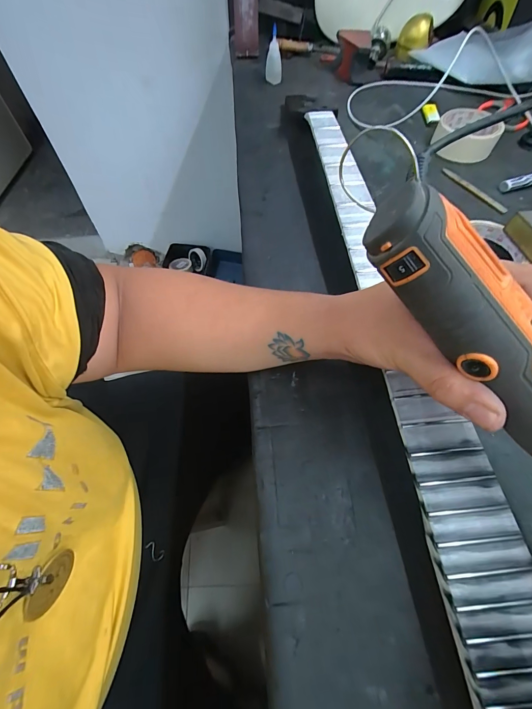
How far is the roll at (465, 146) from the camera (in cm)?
50.2
